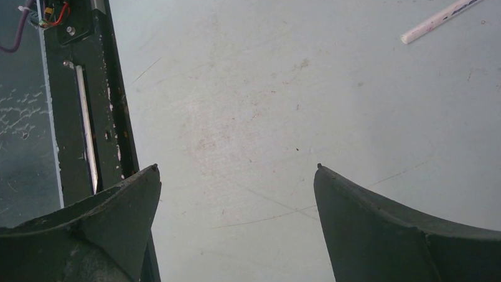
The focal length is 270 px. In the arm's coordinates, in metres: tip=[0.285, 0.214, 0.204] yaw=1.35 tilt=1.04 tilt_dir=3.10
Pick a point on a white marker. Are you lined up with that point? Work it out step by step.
White marker: pixel (454, 7)
Going straight down, the gripper lands at: (282, 171)
Offset right in the image: about 0.194 m
Offset up in the image: about 0.180 m
Image right, in the arm's axes = (cos(yaw), sin(yaw)) = (cos(1.35), sin(1.35)) = (0.219, 0.976)
Image up, in the arm's axes = (-sin(yaw), cos(yaw)) = (-0.976, 0.219)
Move = offset right * image right + offset up * image up = 0.194 * (0.219, 0.976) + 0.180 * (-0.976, 0.219) = (-0.133, 0.229) m
New position = tip + move = (0.285, 0.214) + (-0.133, 0.229) = (0.152, 0.443) m
Distance to move = sqrt((-0.133)^2 + 0.229^2) = 0.265 m
Lined up (within 0.02 m)? 0.265 >= 0.02, so no
